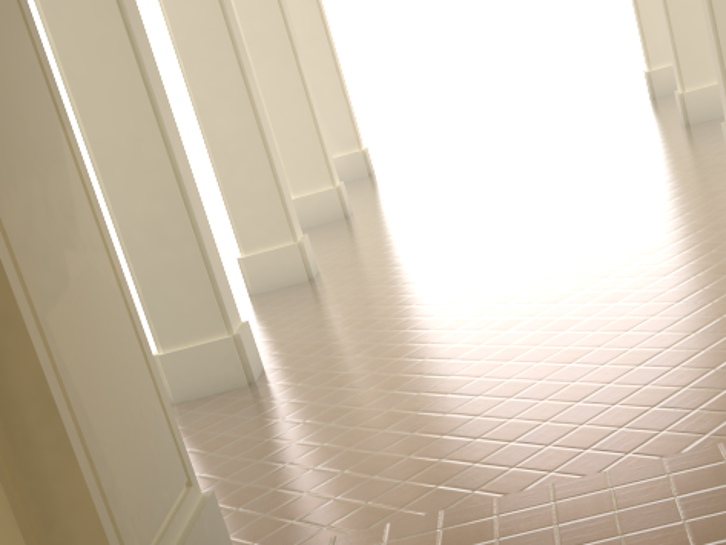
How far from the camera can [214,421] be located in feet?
33.3

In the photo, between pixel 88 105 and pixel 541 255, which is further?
pixel 541 255

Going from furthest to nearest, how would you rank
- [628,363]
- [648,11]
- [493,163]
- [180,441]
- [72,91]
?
[648,11] > [493,163] > [72,91] > [628,363] > [180,441]

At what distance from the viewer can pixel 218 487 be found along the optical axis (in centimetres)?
854

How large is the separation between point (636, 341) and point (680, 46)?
9.43m

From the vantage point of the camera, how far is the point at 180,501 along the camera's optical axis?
22.2 ft

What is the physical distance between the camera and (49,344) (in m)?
5.67

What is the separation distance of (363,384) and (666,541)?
4.29m

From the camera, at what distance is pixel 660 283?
33.8ft

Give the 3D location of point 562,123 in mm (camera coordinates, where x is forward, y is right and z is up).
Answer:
(21626, 3182, 2341)

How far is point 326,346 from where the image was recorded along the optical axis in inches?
451

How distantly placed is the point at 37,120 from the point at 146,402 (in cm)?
142

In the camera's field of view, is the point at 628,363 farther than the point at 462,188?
No

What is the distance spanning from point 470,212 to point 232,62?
3403 millimetres

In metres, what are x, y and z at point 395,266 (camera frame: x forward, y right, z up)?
(14.04, 0.34, 0.05)

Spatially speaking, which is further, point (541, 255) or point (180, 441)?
point (541, 255)

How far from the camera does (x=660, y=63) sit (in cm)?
2135

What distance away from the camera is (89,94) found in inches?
416

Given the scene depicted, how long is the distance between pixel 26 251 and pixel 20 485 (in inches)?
38.5

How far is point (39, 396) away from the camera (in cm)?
555

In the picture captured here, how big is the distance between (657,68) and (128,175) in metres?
12.7

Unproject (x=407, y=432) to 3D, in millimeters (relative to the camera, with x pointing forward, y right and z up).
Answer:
(8529, 284, -1020)

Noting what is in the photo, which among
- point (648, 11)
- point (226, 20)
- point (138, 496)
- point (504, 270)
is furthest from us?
point (648, 11)
